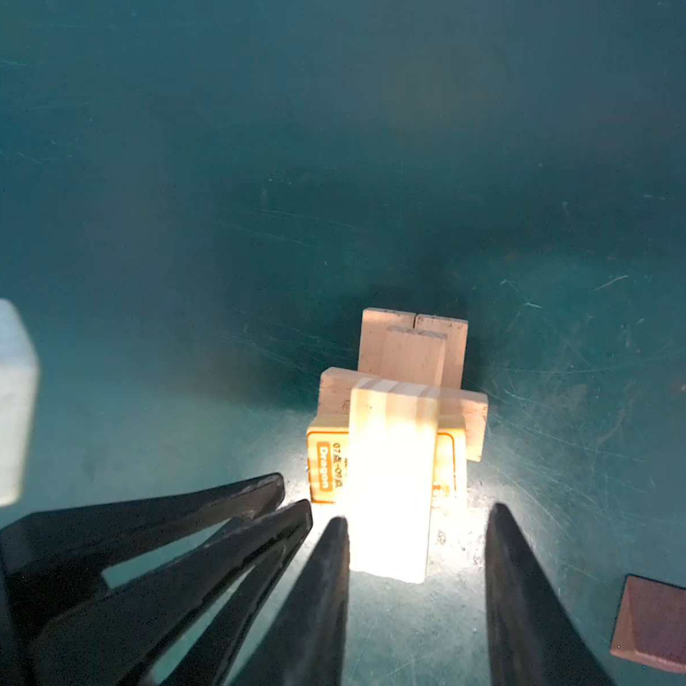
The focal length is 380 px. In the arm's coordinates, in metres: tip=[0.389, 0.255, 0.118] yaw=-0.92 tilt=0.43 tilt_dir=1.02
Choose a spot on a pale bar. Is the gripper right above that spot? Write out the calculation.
Pale bar: at (391, 475)
Going straight down, the gripper lands at: (408, 480)
Gap right in the image ≈ -0.006 m
Gap up in the image ≈ 0.002 m
Image right, in the arm's axes = (cos(yaw), sin(yaw)) = (cos(-0.92), sin(-0.92)) = (0.606, -0.796)
Image up, in the arm's axes = (-sin(yaw), cos(yaw)) = (0.796, 0.606)
Move = gap right * image right + gap up * image up = -0.006 * (0.606, -0.796) + 0.002 * (0.796, 0.606) = (-0.002, 0.006) m
Target = tip + move = (0.389, 0.255) + (-0.002, 0.006) = (0.387, 0.261) m
Distance to move = sqrt((-0.002)^2 + 0.006^2) = 0.006 m
Lined up (within 0.02 m)? 0.006 < 0.02, so yes
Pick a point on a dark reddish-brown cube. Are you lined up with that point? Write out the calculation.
Dark reddish-brown cube: at (658, 626)
Going straight down, the gripper lands at: (408, 480)
Gap right in the image ≈ 0.105 m
Gap up in the image ≈ -0.088 m
Image right, in the arm's axes = (cos(yaw), sin(yaw)) = (cos(-0.92), sin(-0.92)) = (0.606, -0.796)
Image up, in the arm's axes = (-sin(yaw), cos(yaw)) = (0.796, 0.606)
Move = gap right * image right + gap up * image up = 0.105 * (0.606, -0.796) + (-0.088) * (0.796, 0.606) = (-0.006, -0.137) m
Target = tip + move = (0.389, 0.255) + (-0.006, -0.137) = (0.383, 0.118) m
Distance to move = sqrt((-0.006)^2 + (-0.137)^2) = 0.137 m
Lined up (within 0.02 m)? 0.137 >= 0.02, so no
